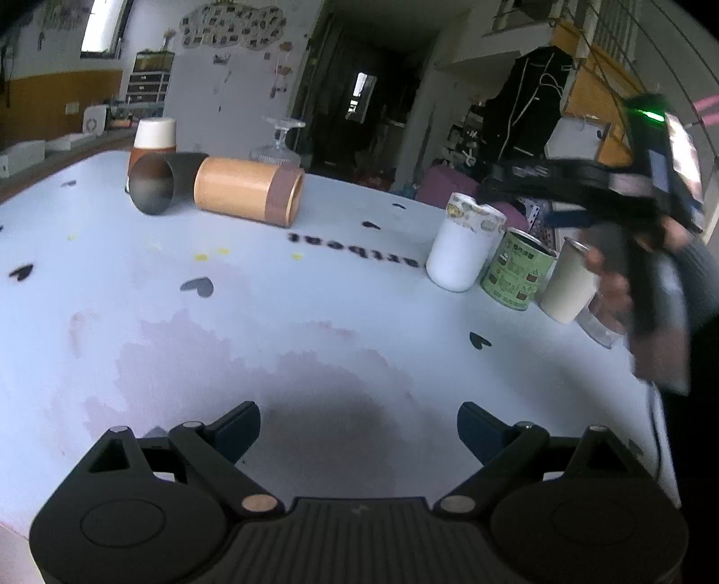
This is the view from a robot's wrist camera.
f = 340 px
measured depth of the point at (191, 133)	216 centimetres
measured depth of the point at (343, 477)	15 centimetres
measured depth of the point at (543, 72)	75 centimetres
measured depth of the point at (293, 52)	187 centimetres
